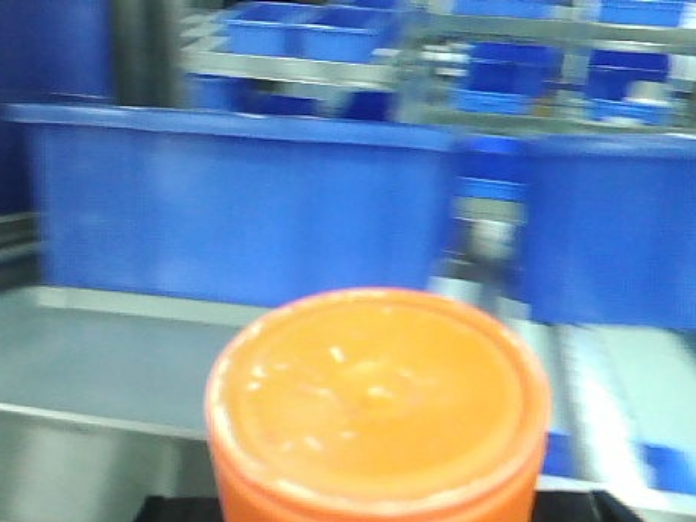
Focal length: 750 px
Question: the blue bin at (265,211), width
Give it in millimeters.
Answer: 145 mm

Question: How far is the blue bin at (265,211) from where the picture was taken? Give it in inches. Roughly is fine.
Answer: 23 in

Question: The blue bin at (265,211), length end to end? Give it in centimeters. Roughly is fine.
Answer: 34 cm

